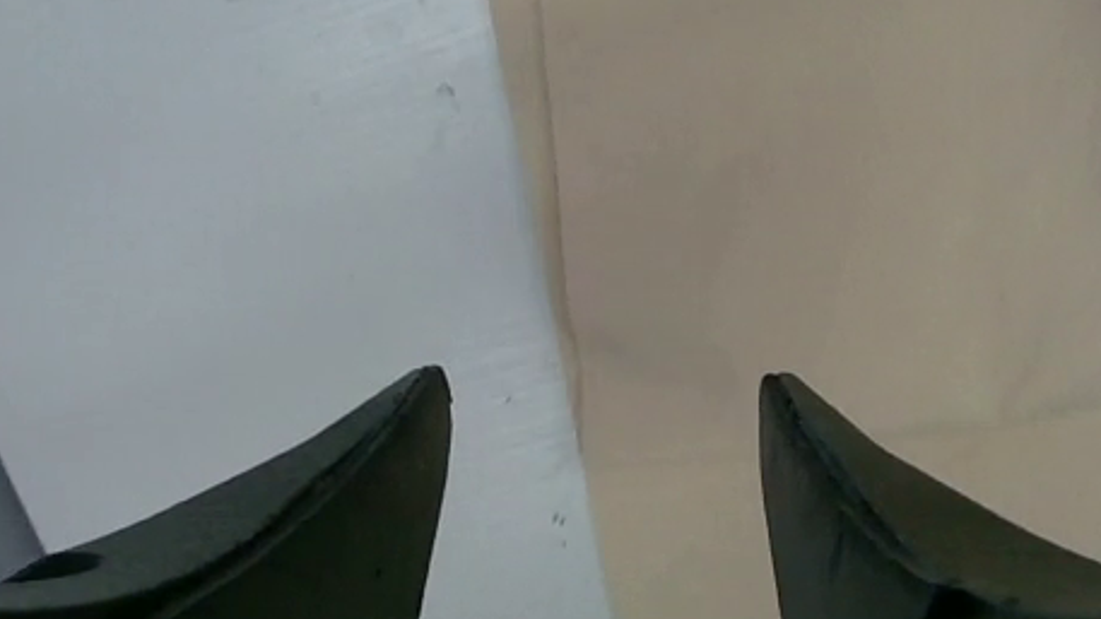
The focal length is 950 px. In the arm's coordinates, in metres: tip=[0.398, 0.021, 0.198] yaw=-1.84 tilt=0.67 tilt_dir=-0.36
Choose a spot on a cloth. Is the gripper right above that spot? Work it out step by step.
Cloth: pixel (957, 39)
Where the gripper would land: (593, 216)
Offset right in the picture ≈ 0.123 m
Offset up in the picture ≈ 0.061 m
Picture right, in the arm's axes = (cos(yaw), sin(yaw)) = (cos(-1.84), sin(-1.84)) = (-0.266, -0.964)
Picture up, in the arm's axes = (-sin(yaw), cos(yaw)) = (0.964, -0.266)
Move = offset right * picture right + offset up * picture up = 0.123 * (-0.266, -0.964) + 0.061 * (0.964, -0.266) = (0.026, -0.135) m
Goal = tip + move = (0.398, 0.021) + (0.026, -0.135) = (0.424, -0.114) m
Length of the move = sqrt(0.026^2 + (-0.135)^2) = 0.137 m
Lined up (within 0.02 m)? 0.137 >= 0.02, so no
